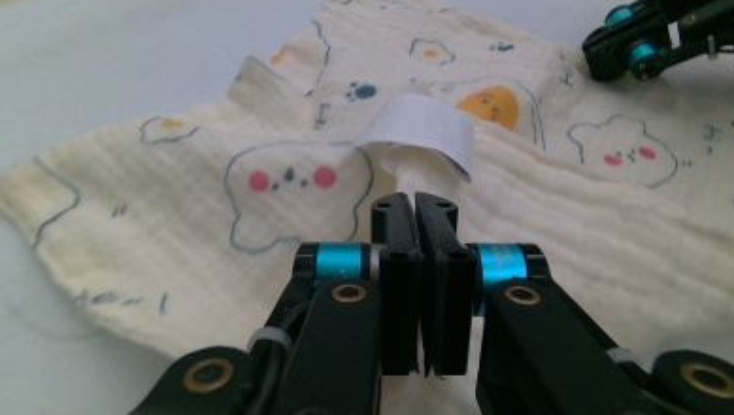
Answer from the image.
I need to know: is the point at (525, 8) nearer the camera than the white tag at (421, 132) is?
No.
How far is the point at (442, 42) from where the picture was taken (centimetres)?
26.3 centimetres.
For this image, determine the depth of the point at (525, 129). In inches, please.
8.5 inches.
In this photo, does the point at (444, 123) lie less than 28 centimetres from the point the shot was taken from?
Yes.
